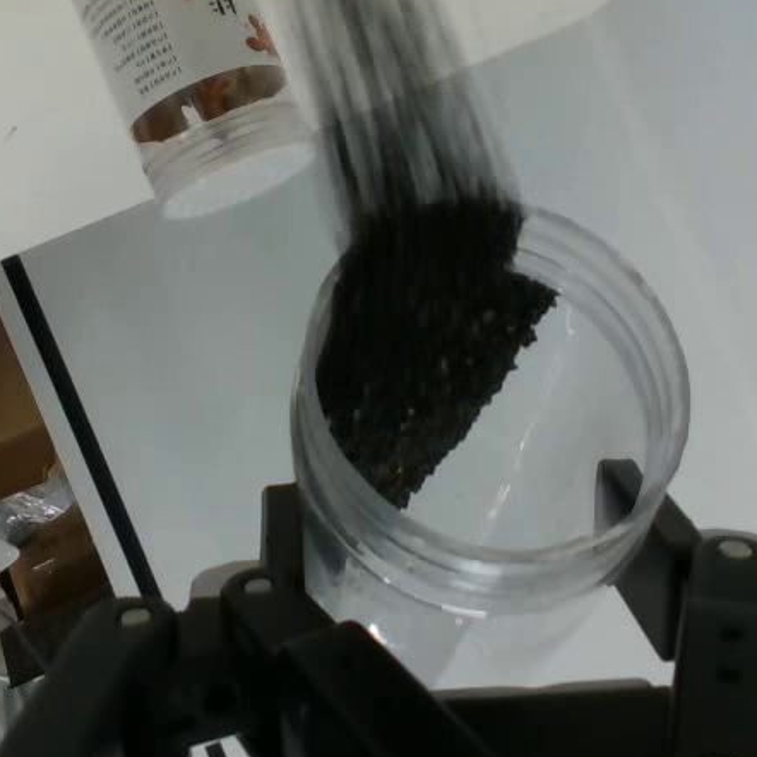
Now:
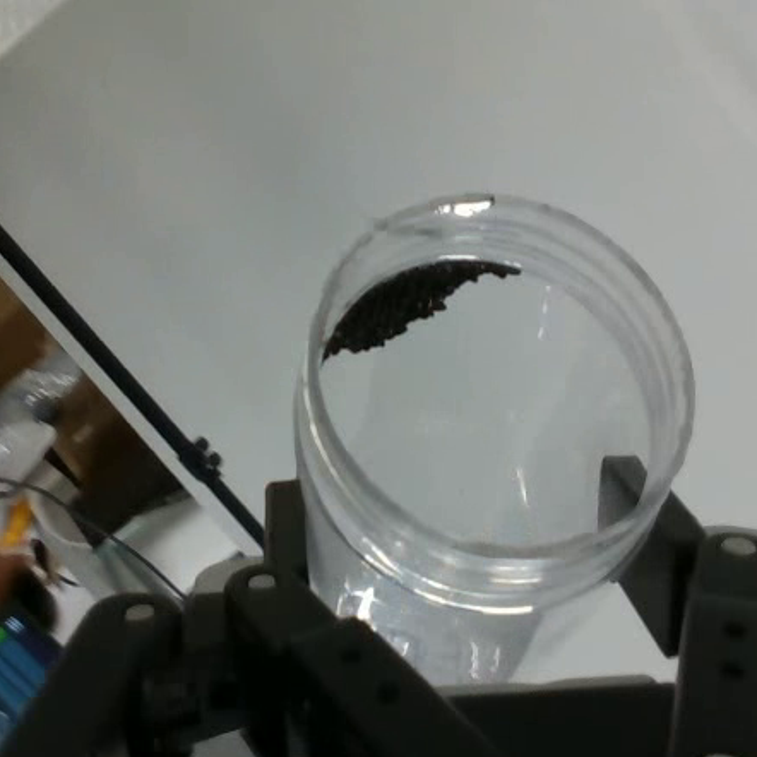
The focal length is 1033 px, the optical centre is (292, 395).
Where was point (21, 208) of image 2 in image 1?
[77, 342]
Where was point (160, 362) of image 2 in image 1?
[155, 525]
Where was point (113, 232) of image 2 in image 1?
[155, 390]
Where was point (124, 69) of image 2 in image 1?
[216, 251]
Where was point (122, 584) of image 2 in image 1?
hidden
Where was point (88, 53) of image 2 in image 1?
[188, 228]
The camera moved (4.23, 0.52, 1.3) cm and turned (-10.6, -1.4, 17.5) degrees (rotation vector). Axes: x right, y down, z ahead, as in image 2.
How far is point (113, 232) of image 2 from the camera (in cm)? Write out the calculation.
Match in image 1: (155, 390)
Lens distortion: small
Without the rotation = (155, 390) rotated by (10.6, 1.4, -17.5) degrees = (154, 238)
Parallax in x = 154 - 113 = 41 px
Pixels from centre = 154 - 292 = -138 px
Depth = (focal length * move right - pixels from centre * move ahead) / parallax = (1033 * 4.23 - (-138) * 1.3) / 41 = (4369.59 - (-179.4)) / 41 = 4548.99 / 41 = 111.0 cm
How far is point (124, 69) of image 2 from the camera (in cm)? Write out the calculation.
Match in image 1: (216, 251)
Lens distortion: small
Without the rotation = (216, 251) rotated by (10.6, 1.4, -17.5) degrees = (167, 80)
Parallax in x = 167 - 124 = 43 px
Pixels from centre = 167 - 292 = -125 px
Depth = (focal length * move right - pixels from centre * move ahead) / parallax = (1033 * 4.23 - (-125) * 1.3) / 43 = (4369.59 - (-162.5)) / 43 = 4532.09 / 43 = 105.4 cm
